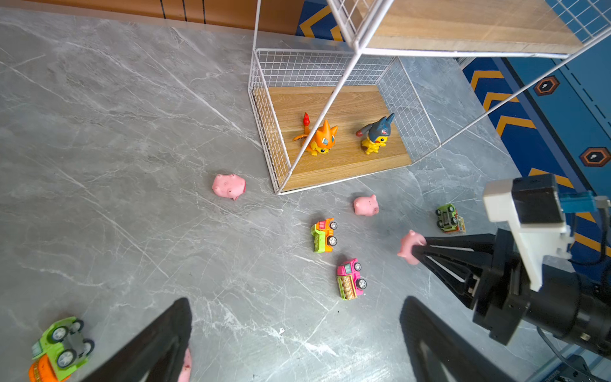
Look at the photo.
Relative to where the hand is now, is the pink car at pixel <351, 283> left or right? Should be right.
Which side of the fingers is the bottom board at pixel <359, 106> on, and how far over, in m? Should be 0.137 meters right.
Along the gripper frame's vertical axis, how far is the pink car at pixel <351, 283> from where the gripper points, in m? The gripper should go 0.162 meters down.
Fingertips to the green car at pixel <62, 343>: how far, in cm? Around 25.9 centimeters, I'd say.
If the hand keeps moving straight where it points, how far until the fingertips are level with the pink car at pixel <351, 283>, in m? Something like 0.152 meters.
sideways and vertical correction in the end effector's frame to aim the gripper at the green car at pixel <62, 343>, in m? It's 0.219 meters left and 0.125 meters down.
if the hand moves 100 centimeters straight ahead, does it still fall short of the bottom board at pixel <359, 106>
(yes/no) no
